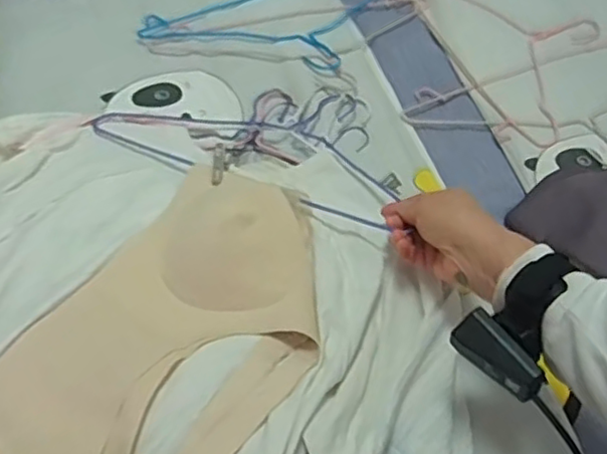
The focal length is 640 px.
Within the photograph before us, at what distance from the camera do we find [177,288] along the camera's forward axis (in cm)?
59.3

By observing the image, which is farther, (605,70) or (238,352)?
(605,70)

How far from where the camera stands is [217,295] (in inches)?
22.75

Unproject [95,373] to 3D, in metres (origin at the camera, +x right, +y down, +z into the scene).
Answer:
(-0.167, 0.122, 0.566)

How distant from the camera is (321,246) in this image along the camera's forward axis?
597mm

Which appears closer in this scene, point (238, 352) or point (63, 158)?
point (238, 352)

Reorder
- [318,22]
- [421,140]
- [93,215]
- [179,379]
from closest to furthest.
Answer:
[179,379] → [93,215] → [421,140] → [318,22]

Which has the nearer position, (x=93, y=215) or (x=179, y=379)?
(x=179, y=379)

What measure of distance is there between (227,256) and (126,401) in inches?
5.63

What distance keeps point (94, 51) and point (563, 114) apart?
593 millimetres

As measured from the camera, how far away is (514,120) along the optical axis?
744 mm

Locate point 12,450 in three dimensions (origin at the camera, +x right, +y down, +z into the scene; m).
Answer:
(-0.217, 0.171, 0.530)

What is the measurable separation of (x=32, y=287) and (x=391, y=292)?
0.324 meters

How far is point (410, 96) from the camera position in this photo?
80.7cm

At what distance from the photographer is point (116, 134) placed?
0.743m

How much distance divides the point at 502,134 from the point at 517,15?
0.862ft

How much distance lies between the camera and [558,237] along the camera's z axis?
23.29 inches

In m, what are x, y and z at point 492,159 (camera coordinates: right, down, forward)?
(0.218, -0.078, 0.721)

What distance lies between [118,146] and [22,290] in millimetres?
181

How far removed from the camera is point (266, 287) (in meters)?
0.565

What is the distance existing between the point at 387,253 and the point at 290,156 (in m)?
0.201

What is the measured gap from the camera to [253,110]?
79.2 centimetres

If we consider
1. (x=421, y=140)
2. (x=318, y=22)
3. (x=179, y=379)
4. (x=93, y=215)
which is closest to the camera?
(x=179, y=379)
